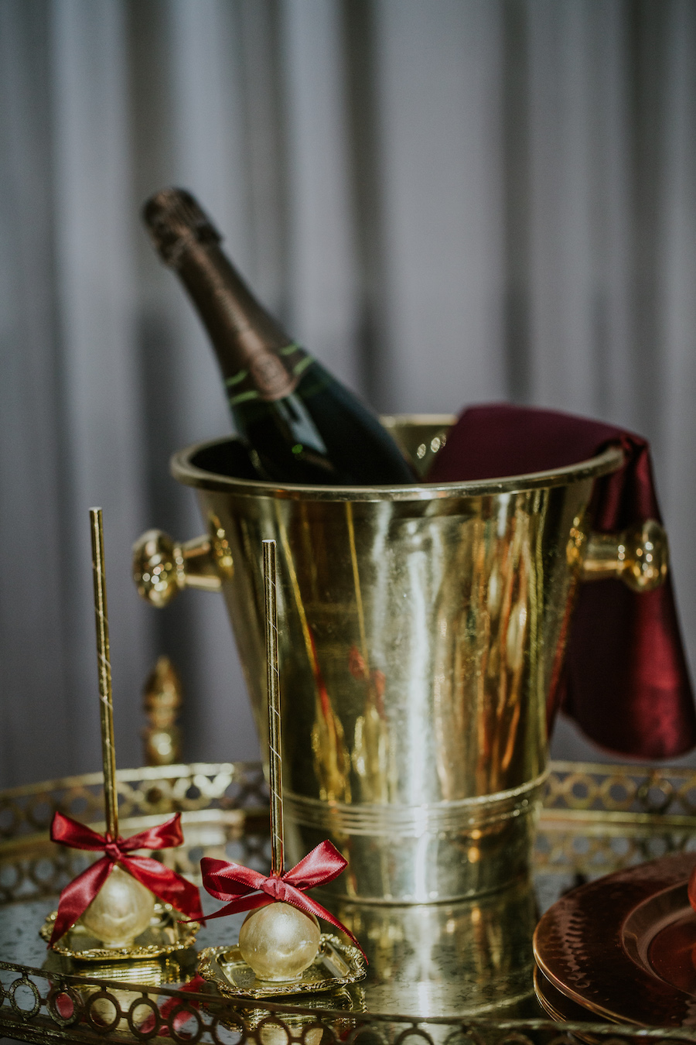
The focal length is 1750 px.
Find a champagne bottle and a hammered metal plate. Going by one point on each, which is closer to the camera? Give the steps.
Champagne bottle: at (271, 368), depth: about 87.8 cm
Hammered metal plate: at (311, 981), depth: about 67.9 cm
Depths: 67.9 < 87.8
Answer: hammered metal plate
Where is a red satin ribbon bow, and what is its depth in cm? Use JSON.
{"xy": [275, 885], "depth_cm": 67.4}
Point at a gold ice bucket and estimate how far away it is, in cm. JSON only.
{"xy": [406, 650], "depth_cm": 74.0}
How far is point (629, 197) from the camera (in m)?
1.178
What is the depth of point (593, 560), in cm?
79.9
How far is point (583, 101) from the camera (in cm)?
115.4
